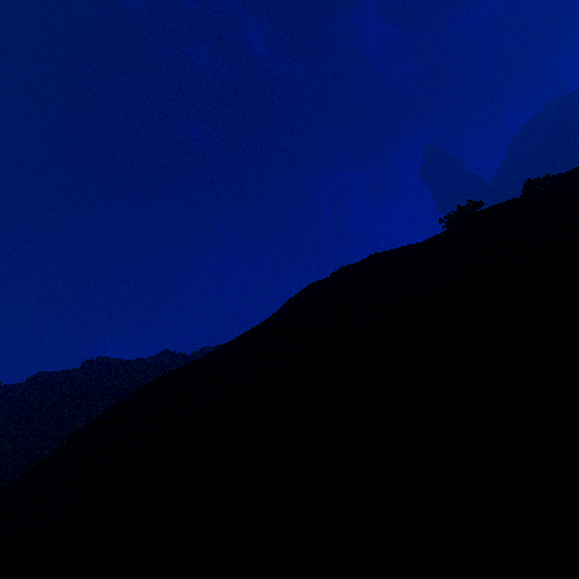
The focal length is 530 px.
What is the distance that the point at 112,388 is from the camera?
3334 centimetres

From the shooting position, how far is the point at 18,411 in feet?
103

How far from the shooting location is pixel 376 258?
14.1 m

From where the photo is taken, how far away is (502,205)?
13515 millimetres

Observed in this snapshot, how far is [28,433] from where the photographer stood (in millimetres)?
29315
